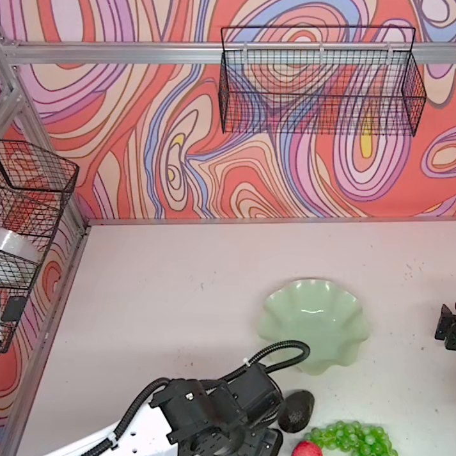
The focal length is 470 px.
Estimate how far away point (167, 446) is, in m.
0.49
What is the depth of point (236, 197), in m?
1.23
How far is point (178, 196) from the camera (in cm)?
121.3
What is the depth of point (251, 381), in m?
0.59
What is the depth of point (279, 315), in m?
1.02
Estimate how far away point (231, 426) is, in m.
0.59
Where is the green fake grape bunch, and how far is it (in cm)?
(371, 451), 82.0 cm
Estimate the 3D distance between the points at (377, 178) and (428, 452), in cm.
65.5
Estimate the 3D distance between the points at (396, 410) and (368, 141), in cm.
61.1
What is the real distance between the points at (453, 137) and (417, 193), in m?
0.18
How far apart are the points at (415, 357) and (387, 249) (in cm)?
31.0
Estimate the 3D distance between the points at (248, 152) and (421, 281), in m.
0.52
